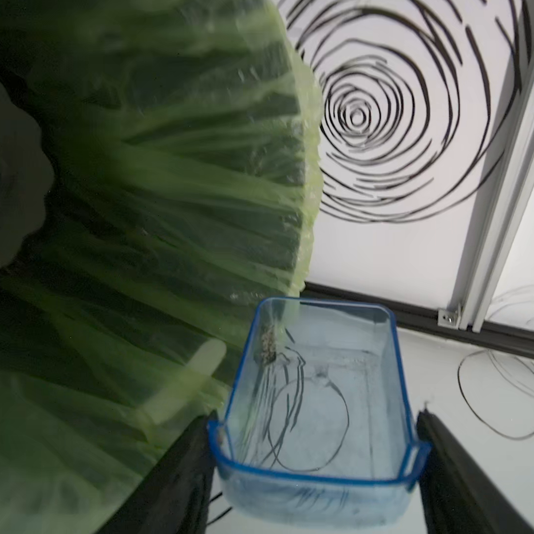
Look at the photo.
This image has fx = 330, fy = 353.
### How far in the gripper's pointing direction does the green bag at (x=159, y=218) lie beyond the fingertips?
Around 15.7 centimeters

### Left or right of the gripper: the green bag at (x=159, y=218)?
Left

